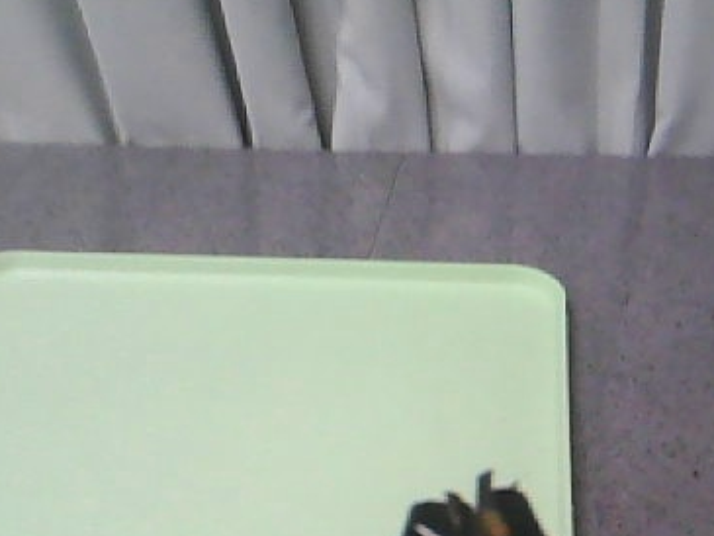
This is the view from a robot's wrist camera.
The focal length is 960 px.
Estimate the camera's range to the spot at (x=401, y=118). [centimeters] Looks like 77.1cm.
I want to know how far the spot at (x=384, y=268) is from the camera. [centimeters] Close to 59.4cm.
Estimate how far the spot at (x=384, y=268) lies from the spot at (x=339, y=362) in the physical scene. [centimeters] Approximately 9.1cm.
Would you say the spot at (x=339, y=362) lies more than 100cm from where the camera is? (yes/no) no
